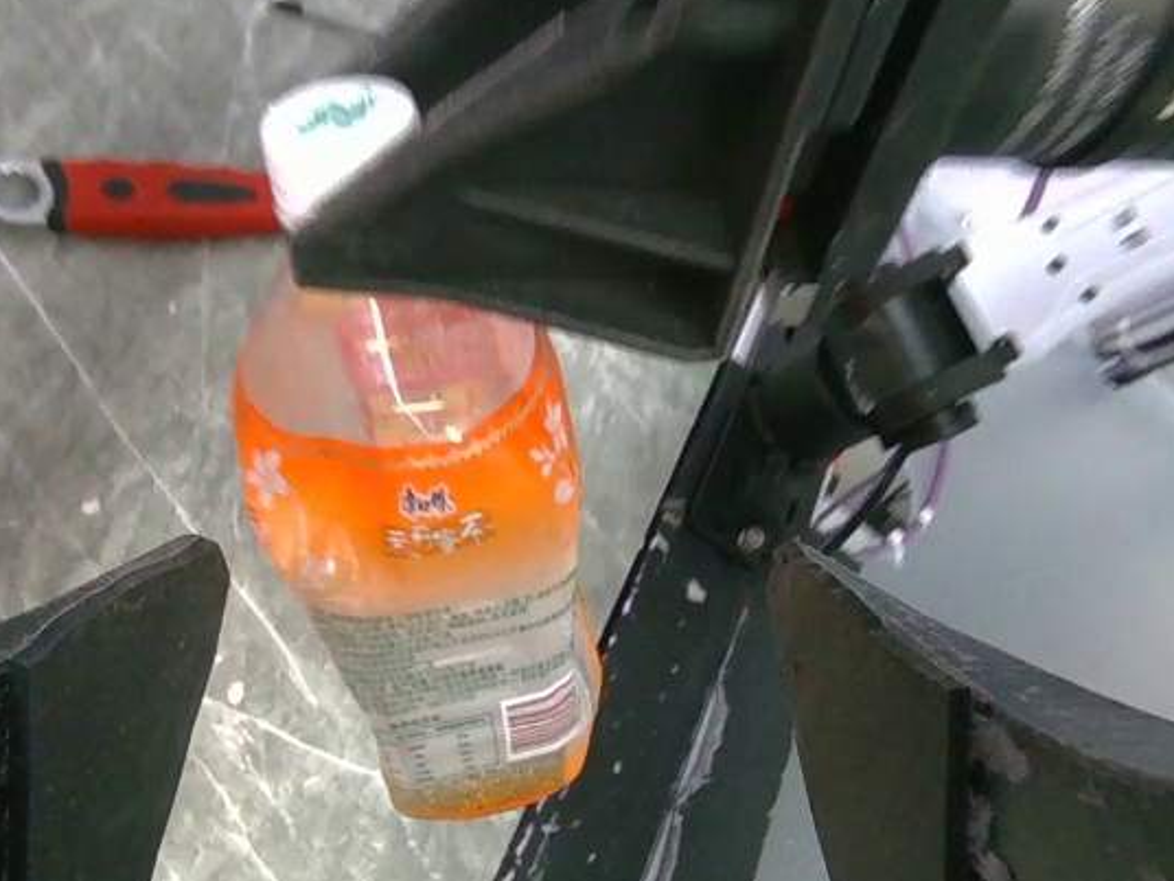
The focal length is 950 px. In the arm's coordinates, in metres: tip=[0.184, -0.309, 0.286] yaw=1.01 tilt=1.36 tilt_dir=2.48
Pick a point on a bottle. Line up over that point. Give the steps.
Bottle: pixel (408, 461)
Where the gripper would land: (397, 629)
Error right in the picture ≈ -0.008 m
Error up in the picture ≈ 0.024 m
Picture right, in the arm's axes = (cos(yaw), sin(yaw)) = (cos(1.01), sin(1.01)) = (0.532, 0.847)
Picture up, in the arm's axes = (-sin(yaw), cos(yaw)) = (-0.847, 0.532)
Move = error right * picture right + error up * picture up = -0.008 * (0.532, 0.847) + 0.024 * (-0.847, 0.532) = (-0.025, 0.006) m
New position = tip + move = (0.184, -0.309) + (-0.025, 0.006) = (0.159, -0.303) m
Distance to move = sqrt((-0.025)^2 + 0.006^2) = 0.026 m
Lined up before moving (within 0.02 m)? 0.026 >= 0.02, so no
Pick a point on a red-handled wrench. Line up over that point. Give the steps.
Red-handled wrench: pixel (86, 198)
Where the gripper would land: (397, 629)
Error right in the picture ≈ -0.096 m
Error up in the picture ≈ 0.224 m
Picture right, in the arm's axes = (cos(yaw), sin(yaw)) = (cos(1.01), sin(1.01)) = (0.532, 0.847)
Picture up, in the arm's axes = (-sin(yaw), cos(yaw)) = (-0.847, 0.532)
Move = error right * picture right + error up * picture up = -0.096 * (0.532, 0.847) + 0.224 * (-0.847, 0.532) = (-0.241, 0.038) m
New position = tip + move = (0.184, -0.309) + (-0.241, 0.038) = (-0.057, -0.271) m
Distance to move = sqrt((-0.241)^2 + 0.038^2) = 0.244 m
Lined up before moving (within 0.02 m)? 0.244 >= 0.02, so no
